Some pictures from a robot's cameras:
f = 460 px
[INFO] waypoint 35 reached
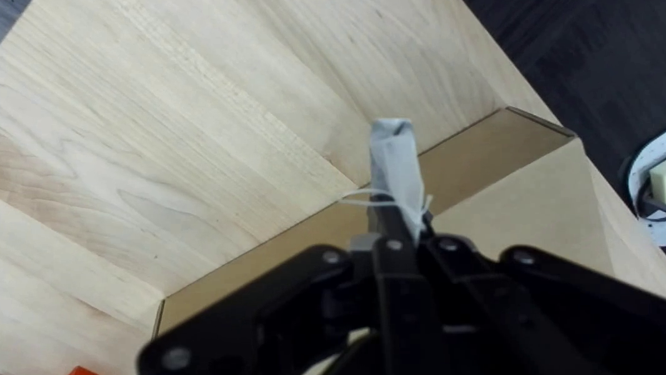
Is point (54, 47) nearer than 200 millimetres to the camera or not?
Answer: No.
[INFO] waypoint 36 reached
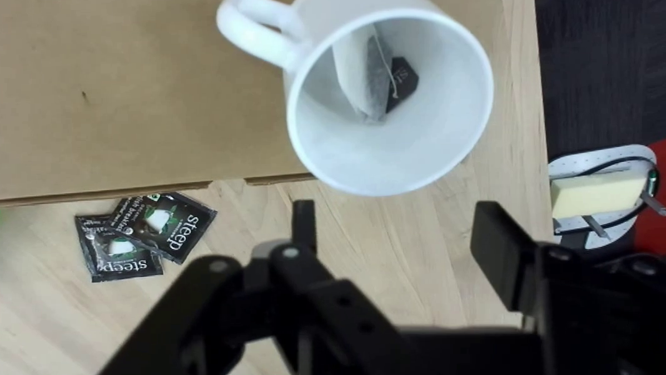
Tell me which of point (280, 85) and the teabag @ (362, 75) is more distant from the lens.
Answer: point (280, 85)
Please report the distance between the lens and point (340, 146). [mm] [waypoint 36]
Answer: 205
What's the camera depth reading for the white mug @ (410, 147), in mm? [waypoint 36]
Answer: 210
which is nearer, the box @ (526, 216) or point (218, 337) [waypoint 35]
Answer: point (218, 337)
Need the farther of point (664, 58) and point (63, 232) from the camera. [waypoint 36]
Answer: point (664, 58)
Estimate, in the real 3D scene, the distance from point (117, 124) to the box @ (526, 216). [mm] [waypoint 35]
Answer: 284
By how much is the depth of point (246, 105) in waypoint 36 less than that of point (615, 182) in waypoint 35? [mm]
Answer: 1303
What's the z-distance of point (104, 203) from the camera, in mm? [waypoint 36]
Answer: 377
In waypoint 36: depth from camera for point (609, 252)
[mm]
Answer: 1838
